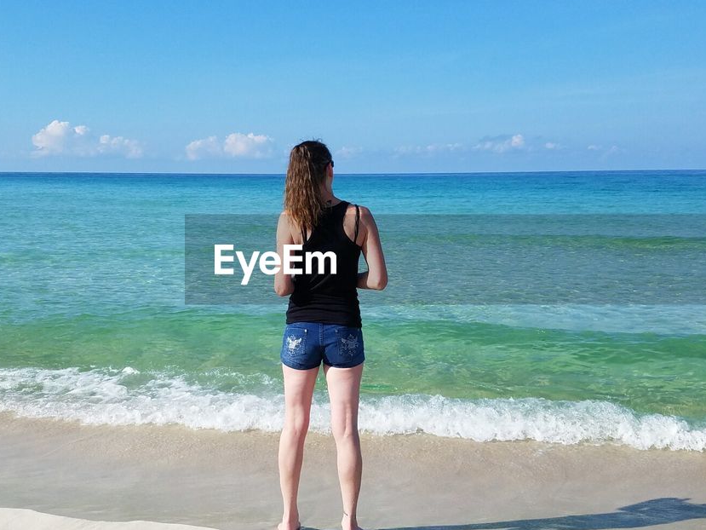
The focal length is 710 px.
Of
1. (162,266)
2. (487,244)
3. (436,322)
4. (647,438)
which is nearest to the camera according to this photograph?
(647,438)

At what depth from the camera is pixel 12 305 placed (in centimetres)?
1131

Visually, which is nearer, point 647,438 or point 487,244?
point 647,438

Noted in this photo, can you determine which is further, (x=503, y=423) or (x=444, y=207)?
(x=444, y=207)

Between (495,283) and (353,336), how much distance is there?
10884 mm

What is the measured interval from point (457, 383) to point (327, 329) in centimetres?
412

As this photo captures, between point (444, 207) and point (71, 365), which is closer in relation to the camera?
point (71, 365)

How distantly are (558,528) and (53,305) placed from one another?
9262 millimetres

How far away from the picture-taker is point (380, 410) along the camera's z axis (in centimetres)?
647

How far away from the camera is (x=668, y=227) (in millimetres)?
27728

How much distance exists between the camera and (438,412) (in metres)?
6.40

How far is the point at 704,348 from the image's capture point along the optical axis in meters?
8.76

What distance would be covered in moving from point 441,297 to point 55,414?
7381mm

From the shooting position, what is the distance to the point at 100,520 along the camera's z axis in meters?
4.34

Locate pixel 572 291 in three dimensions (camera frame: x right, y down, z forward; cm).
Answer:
(399, 49, 1297)

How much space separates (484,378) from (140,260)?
1145 centimetres

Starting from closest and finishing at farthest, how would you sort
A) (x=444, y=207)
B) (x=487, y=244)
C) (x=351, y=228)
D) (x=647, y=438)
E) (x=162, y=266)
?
(x=351, y=228)
(x=647, y=438)
(x=162, y=266)
(x=487, y=244)
(x=444, y=207)

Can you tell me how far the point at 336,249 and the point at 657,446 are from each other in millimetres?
3644

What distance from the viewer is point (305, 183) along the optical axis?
142 inches

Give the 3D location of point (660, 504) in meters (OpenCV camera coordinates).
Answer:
(2.01, 1.57, 4.69)

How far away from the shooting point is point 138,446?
18.6ft

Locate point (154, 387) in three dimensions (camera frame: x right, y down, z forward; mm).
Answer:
(-2055, 1267, 7368)

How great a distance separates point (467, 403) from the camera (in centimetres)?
674
